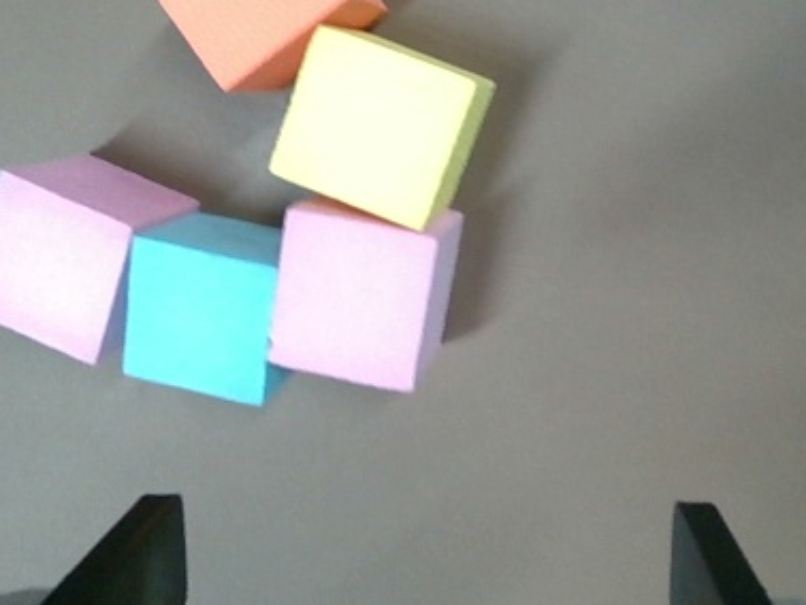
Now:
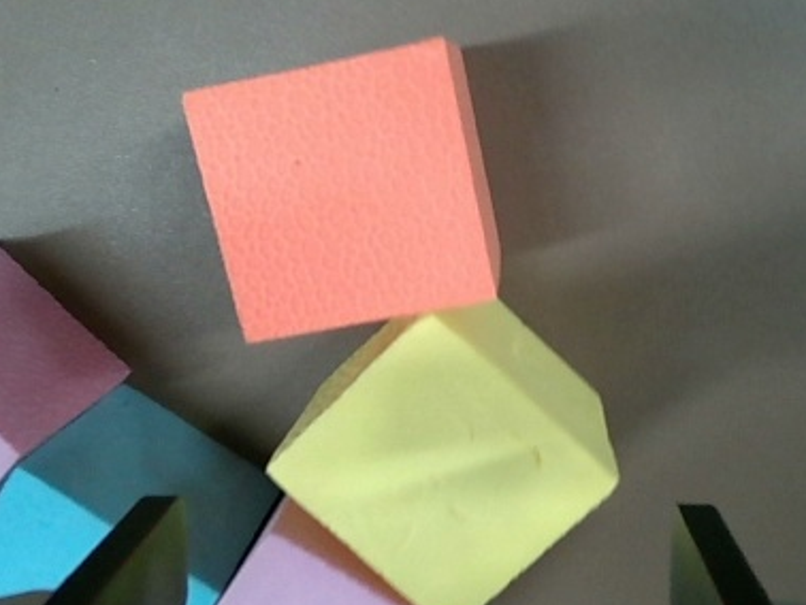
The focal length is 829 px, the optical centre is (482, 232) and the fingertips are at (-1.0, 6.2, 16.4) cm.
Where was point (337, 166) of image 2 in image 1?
out of view
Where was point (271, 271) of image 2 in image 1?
[218, 39]
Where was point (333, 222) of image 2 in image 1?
out of view
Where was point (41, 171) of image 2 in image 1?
[96, 98]
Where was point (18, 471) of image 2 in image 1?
[135, 238]
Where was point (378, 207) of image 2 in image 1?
out of view
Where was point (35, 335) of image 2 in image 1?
[129, 187]
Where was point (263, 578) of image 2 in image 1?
[297, 243]
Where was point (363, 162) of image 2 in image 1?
out of view
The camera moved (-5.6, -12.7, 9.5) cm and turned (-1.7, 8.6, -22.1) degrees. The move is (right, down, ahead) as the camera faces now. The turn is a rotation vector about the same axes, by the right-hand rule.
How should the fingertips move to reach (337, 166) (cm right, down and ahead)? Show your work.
Same point in image 1: out of view, so can't triangulate
Depth ≈ 18.2 cm
Right of the camera = (x - centre x) × depth / focal length = (337 - 482) × 18.2 / 829 = -3.2 cm
Down from the camera = (y - centre y) × depth / focal length = (166 - 232) × 18.2 / 829 = -1.4 cm
From the fingertips = (right, down, depth) - fingertips = (-3.2, -1.4, 18.2) - (-1.0, 6.2, 16.4) = (-2.2, -7.6, 1.8) cm
Between the fingers? no
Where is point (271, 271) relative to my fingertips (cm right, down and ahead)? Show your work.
Same point in image 1: (218, 39)
Lens distortion: small
Without the rotation = (218, 39) rotated by (1.7, -8.6, 22.1) degrees = (179, -113)
Shift in y = -113 - 271 = -384 px
Pixels from centre = -113 - 232 = -345 px
Depth = (focal length × move down - pixels from centre × move ahead) / shift = (829 × (-12.7) - (-345) × 9.5) / (-384) = (-10528.3 - (-3277.5)) / (-384) = -7250.8 / (-384) = 18.9 cm
Right of the camera = (x - centre x) × depth / focal length = (271 - 482) × 18.9 / 829 = -4.8 cm
Down from the camera = (y - centre y) × depth / focal length = (271 - 232) × 18.9 / 829 = 0.9 cm
From the fingertips = (right, down, depth) - fingertips = (-4.8, 0.9, 18.9) - (-1.0, 6.2, 16.4) = (-3.8, -5.3, 2.5) cm
Between the fingers? no
